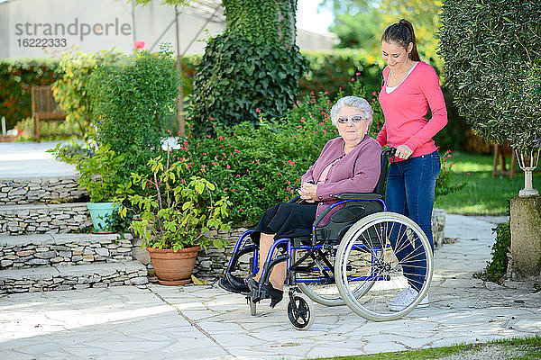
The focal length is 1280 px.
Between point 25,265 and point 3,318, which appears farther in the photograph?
point 25,265

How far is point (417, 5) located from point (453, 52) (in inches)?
632

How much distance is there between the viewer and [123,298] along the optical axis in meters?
8.14

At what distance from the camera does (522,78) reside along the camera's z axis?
723 cm

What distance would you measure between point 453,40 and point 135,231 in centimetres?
259

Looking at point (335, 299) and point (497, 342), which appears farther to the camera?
point (335, 299)

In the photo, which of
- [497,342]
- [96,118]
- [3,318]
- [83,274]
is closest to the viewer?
[497,342]

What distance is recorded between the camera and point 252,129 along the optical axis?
34.2ft

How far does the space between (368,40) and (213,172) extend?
29989 mm

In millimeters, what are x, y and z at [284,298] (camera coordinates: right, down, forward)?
(87, 742, 8019)

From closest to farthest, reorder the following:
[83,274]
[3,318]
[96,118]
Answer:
1. [3,318]
2. [83,274]
3. [96,118]

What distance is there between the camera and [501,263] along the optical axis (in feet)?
28.6

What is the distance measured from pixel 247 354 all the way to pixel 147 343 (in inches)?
25.6

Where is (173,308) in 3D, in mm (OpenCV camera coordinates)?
(-577, 765, 7632)

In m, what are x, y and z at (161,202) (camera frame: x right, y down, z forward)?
(-0.80, 0.16, 9.38)

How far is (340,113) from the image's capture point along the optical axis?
709 cm

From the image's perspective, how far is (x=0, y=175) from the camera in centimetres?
1071

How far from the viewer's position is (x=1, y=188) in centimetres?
1023

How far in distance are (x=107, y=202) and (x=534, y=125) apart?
3.71 m

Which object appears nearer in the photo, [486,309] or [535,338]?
[535,338]

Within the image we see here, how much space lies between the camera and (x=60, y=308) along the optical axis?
25.1ft

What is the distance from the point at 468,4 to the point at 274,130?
10.6ft

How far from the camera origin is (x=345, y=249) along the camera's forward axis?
644 centimetres
